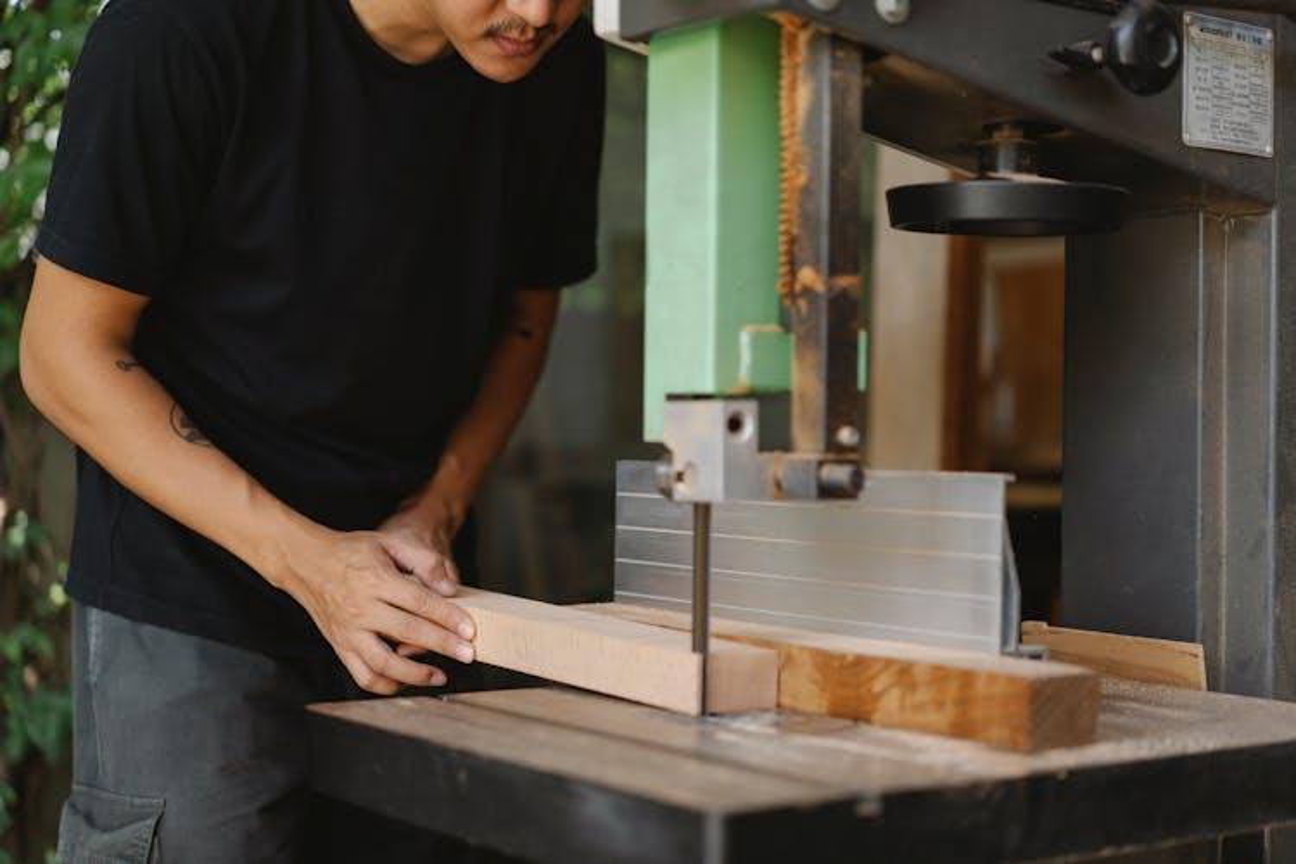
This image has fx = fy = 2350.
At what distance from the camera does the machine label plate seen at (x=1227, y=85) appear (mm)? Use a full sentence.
Along the camera's viewing axis, the machine label plate seen at (x=1227, y=85) is 1874 millimeters out.
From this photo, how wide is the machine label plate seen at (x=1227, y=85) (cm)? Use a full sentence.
Width-wise, the machine label plate seen at (x=1227, y=85) comes in at 7 centimeters.
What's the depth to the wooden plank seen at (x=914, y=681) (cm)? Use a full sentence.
The depth of the wooden plank seen at (x=914, y=681) is 166 centimeters.
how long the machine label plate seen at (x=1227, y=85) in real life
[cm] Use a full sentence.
The length of the machine label plate seen at (x=1227, y=85) is about 11 centimeters.
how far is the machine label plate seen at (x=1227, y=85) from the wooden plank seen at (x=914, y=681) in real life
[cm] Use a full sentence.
The wooden plank seen at (x=914, y=681) and the machine label plate seen at (x=1227, y=85) are 57 centimeters apart.
